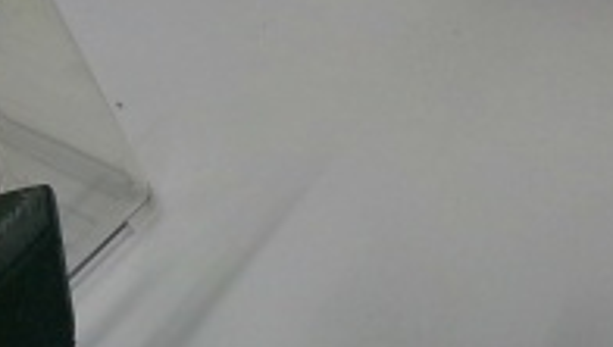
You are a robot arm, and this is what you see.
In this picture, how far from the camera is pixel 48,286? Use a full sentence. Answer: Pixel 48,286 appears at a camera distance of 3.5 in.
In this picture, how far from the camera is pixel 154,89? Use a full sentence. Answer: Pixel 154,89 appears at a camera distance of 9.9 in.
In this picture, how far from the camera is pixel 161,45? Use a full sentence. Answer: Pixel 161,45 appears at a camera distance of 10.8 in.
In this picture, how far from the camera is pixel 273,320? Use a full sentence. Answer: Pixel 273,320 appears at a camera distance of 6.5 in.
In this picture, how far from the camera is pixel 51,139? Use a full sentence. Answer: Pixel 51,139 appears at a camera distance of 6.5 in.
